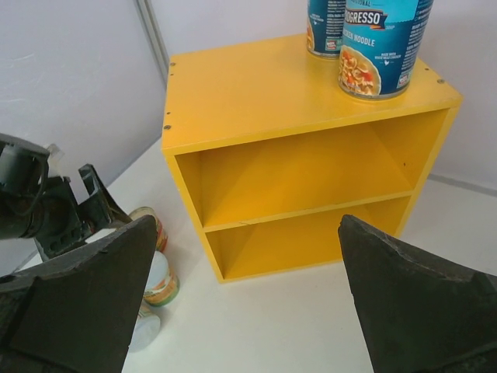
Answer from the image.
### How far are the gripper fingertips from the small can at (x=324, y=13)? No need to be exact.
around 0.35 m

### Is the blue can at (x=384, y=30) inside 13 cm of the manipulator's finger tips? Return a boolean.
false

